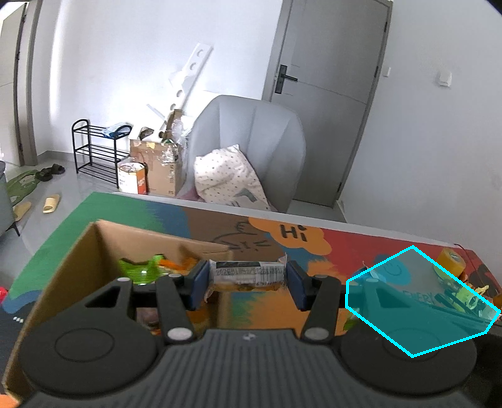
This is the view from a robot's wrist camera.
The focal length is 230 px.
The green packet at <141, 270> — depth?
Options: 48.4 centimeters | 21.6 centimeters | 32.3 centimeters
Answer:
21.6 centimeters
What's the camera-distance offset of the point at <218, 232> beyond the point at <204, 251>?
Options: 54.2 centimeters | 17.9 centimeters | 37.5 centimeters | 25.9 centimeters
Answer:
17.9 centimeters
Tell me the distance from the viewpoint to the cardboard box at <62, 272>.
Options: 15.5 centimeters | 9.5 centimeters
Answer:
15.5 centimeters
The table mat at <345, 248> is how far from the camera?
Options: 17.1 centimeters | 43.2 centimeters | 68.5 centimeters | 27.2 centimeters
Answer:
43.2 centimeters
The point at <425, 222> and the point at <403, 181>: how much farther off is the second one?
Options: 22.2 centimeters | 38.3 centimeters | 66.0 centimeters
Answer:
22.2 centimeters
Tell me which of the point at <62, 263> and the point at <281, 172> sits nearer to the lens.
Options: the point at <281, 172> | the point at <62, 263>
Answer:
the point at <62, 263>
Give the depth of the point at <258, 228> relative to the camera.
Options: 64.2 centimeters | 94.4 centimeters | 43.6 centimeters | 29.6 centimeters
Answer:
43.6 centimeters
